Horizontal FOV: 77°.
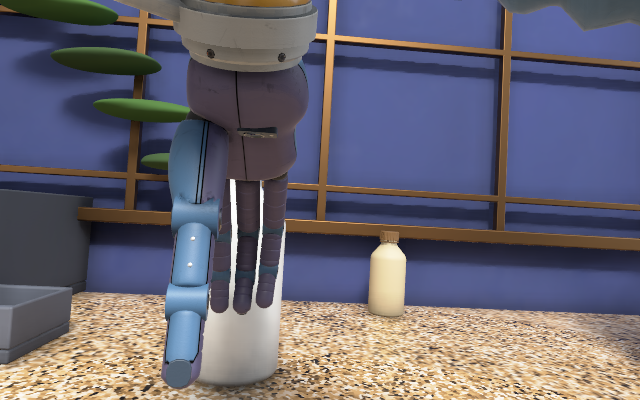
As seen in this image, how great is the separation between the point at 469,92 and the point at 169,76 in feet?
1.89

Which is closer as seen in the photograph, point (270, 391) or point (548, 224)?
point (270, 391)

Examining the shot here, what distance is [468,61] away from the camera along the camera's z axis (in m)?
0.80

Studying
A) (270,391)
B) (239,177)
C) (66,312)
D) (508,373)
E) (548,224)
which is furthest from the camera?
(548,224)

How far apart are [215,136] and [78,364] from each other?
32.8 centimetres

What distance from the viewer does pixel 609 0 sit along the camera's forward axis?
96mm

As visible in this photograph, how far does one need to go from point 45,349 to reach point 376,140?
0.60 metres

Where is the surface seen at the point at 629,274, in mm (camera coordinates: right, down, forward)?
(616, 148, 808)

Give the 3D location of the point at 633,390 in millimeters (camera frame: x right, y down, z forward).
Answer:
(319, 194, 413)

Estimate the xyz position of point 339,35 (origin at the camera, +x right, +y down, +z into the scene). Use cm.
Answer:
(3.6, -30.0, 74.0)

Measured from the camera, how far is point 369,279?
0.69 meters

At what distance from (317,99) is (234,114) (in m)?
0.60

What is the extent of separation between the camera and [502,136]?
0.76 meters

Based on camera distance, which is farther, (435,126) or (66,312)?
(435,126)

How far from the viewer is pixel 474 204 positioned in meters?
0.79

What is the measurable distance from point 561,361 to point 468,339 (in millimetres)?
112

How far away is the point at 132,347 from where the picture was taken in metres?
0.45

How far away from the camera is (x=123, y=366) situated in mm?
399

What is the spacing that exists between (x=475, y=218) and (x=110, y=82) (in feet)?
2.41

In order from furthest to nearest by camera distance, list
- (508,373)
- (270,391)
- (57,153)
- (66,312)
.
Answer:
(57,153), (66,312), (508,373), (270,391)

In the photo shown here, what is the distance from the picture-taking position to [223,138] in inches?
8.32

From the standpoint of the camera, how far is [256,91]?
0.19m

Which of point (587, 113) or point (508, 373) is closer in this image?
point (508, 373)
